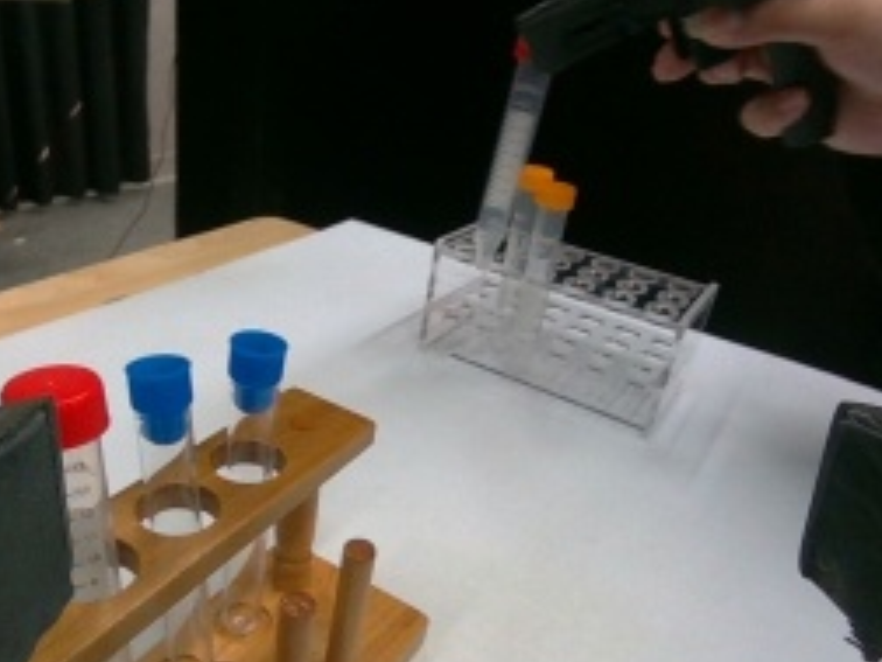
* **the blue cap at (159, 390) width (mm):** 14
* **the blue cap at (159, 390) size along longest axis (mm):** 22
